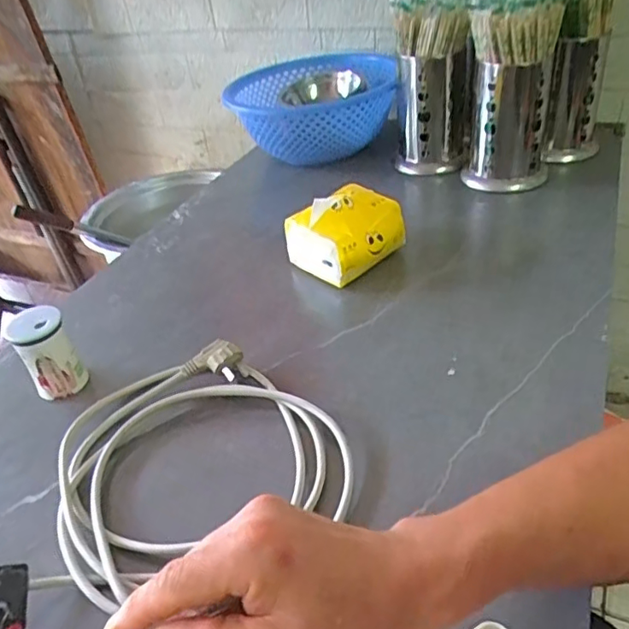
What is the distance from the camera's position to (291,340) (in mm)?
585

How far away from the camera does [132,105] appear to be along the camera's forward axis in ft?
4.076

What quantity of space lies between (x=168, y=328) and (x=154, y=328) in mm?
19

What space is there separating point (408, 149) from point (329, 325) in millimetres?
373

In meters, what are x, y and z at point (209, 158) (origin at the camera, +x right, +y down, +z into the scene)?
(-0.228, -0.340, 1.240)

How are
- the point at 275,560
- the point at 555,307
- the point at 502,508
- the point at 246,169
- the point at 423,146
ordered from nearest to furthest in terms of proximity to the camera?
the point at 275,560, the point at 502,508, the point at 555,307, the point at 423,146, the point at 246,169

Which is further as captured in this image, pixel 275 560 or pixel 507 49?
pixel 507 49

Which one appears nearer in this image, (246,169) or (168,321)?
(168,321)

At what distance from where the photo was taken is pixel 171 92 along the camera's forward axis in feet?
3.823

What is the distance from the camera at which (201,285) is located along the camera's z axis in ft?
2.233

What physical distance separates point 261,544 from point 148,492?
235 mm

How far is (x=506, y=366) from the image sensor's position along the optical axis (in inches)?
20.24

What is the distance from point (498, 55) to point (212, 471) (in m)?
0.561

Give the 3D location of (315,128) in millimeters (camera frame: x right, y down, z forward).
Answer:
(2, -273, 834)

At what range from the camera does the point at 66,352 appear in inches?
21.20

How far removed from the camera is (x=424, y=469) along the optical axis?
44.1 cm

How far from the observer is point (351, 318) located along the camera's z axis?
0.595 meters

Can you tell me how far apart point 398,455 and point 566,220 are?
42.4cm

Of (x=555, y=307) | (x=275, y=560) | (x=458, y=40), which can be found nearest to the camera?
(x=275, y=560)

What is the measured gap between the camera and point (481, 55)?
2.288 feet

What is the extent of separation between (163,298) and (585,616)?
0.512 meters

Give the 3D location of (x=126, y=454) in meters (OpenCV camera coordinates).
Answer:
(-0.162, 0.120, 0.489)

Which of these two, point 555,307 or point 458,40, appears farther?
point 458,40
